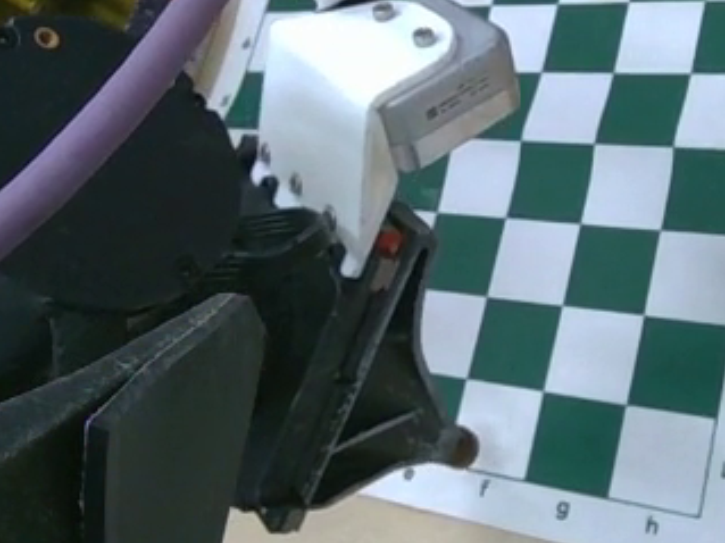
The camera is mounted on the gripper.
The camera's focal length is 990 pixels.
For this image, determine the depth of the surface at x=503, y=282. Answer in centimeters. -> 43.4 centimeters or so.
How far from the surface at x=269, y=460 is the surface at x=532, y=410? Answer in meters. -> Around 0.155 meters.
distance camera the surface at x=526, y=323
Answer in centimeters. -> Somewhere near 42.2 centimeters.
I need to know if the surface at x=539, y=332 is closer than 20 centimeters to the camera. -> No.
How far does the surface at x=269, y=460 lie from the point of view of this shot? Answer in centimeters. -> Roughly 28.6 centimeters from the viewpoint.
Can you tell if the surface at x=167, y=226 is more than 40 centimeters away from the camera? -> No.
